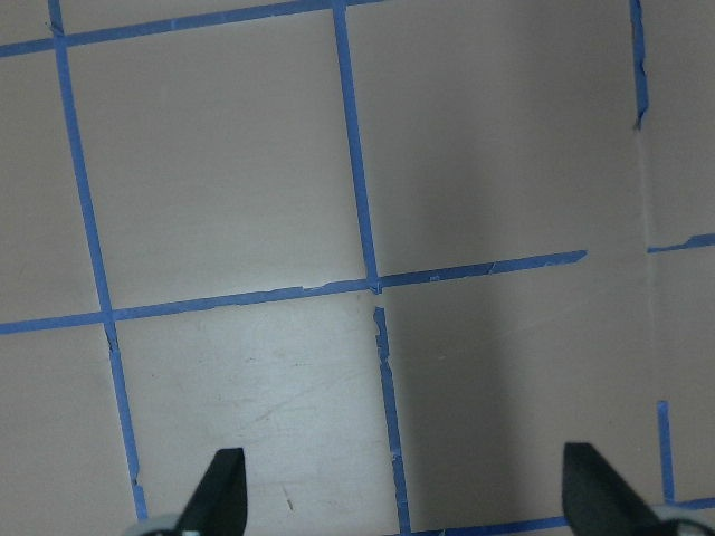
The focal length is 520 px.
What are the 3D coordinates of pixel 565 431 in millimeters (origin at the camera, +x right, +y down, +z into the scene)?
(185, 145, 466)

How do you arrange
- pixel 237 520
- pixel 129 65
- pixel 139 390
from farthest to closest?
1. pixel 139 390
2. pixel 129 65
3. pixel 237 520

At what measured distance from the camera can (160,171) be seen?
45.1 cm

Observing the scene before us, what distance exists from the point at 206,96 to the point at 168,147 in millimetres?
55

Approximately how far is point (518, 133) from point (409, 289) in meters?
0.163

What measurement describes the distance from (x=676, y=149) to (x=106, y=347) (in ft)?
1.731

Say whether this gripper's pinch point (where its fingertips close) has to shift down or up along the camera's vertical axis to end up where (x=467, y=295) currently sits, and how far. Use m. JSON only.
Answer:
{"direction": "up", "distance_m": 0.035}

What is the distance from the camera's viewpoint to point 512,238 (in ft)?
1.478

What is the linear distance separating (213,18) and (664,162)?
401 mm

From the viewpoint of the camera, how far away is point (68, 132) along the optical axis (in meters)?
0.449

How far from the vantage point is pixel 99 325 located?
0.465m

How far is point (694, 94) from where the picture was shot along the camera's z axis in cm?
43.5

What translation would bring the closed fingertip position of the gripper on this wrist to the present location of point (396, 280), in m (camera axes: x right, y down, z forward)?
(0.019, -0.048, 0.296)

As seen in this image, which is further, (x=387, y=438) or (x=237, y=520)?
(x=387, y=438)

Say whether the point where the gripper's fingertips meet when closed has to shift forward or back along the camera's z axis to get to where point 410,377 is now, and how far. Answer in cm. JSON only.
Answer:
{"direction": "forward", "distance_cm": 30.4}

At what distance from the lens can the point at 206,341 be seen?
46.5 cm

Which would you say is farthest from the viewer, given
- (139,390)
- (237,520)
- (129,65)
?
(139,390)

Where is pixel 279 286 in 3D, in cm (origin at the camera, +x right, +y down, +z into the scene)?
(-7.2, 1.4, 45.9)

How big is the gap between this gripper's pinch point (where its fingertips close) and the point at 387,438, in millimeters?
325

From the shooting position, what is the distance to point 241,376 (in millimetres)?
468

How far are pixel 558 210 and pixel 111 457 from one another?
460mm

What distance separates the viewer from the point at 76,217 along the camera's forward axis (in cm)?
45.6

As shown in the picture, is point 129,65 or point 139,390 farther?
point 139,390

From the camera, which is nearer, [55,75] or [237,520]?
[237,520]

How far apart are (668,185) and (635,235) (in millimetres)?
50

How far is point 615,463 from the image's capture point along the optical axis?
46.9 cm

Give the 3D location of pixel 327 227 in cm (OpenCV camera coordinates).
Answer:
(-2.9, -3.8, 45.3)
